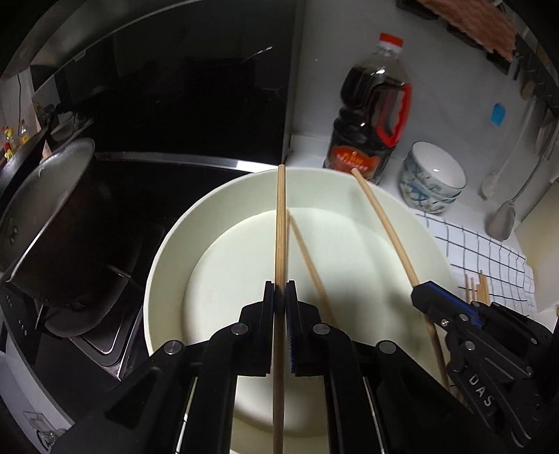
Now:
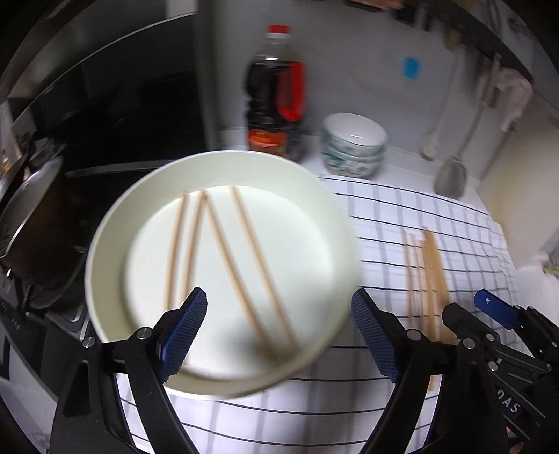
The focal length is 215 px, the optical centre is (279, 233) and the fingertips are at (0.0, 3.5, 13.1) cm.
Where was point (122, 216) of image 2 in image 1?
[187, 232]
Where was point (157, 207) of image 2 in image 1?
[226, 224]
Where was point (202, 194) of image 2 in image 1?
[284, 215]
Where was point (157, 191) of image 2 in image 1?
[230, 205]
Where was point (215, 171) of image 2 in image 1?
[304, 190]
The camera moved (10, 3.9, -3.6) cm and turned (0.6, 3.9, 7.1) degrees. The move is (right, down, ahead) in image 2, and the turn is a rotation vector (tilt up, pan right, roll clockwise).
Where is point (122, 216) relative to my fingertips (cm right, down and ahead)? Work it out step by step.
Match in image 1: (187, 232)
Lens distortion: too large to triangulate
Depth ≈ 22.3 cm
Right of the camera ≈ -20.4 cm
Down from the camera ≈ -2.2 cm
Offset = (right, down, depth) - fingertips = (-20.4, -2.2, 22.3) - (0.0, 3.5, 13.1) = (-20.4, -5.7, 9.2) cm
If I closed now, would that point be between the fingertips? no
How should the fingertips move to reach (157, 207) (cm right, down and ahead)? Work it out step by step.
Match in image 1: (226, 224)
Lens distortion: too large to triangulate
Depth ≈ 27.6 cm
Right of the camera ≈ -17.9 cm
Down from the camera ≈ -3.8 cm
Offset = (right, down, depth) - fingertips = (-17.9, -3.8, 27.6) - (0.0, 3.5, 13.1) = (-17.9, -7.3, 14.5) cm
If I closed now, would that point be between the fingertips? no
